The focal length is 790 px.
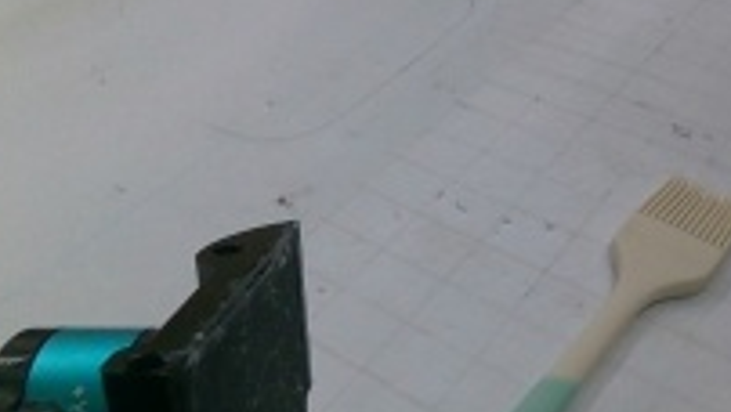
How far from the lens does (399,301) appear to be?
23.1cm

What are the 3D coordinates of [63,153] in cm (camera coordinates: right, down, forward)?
(-10.6, -1.8, 30.0)

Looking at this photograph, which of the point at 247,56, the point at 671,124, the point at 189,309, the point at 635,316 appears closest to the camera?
the point at 189,309

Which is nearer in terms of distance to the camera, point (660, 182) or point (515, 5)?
point (660, 182)

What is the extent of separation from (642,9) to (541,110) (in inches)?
3.77

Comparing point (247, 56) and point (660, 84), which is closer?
point (660, 84)

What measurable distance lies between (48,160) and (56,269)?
57mm

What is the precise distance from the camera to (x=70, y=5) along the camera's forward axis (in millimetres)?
385

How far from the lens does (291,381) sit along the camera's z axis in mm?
100

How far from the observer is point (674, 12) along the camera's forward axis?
344 mm

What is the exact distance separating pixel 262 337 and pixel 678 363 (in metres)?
0.152

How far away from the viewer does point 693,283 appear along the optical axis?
21.7 centimetres

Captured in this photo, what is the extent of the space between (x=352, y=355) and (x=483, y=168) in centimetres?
9.0

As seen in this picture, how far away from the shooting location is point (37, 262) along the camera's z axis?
0.847ft

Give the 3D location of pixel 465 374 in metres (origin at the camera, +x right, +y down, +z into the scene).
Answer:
(0.027, 0.046, 0.210)

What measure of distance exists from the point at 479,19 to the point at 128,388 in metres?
0.305

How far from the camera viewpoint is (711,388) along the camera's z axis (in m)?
0.197

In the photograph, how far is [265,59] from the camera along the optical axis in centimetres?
33.7

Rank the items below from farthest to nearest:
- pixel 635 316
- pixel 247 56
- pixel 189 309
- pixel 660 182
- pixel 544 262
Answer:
pixel 247 56, pixel 660 182, pixel 544 262, pixel 635 316, pixel 189 309

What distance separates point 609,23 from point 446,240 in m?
0.154

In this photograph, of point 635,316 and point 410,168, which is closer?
point 635,316

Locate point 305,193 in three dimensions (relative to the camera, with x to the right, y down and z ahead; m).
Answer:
(-0.019, -0.004, 0.271)

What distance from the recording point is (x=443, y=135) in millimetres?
288
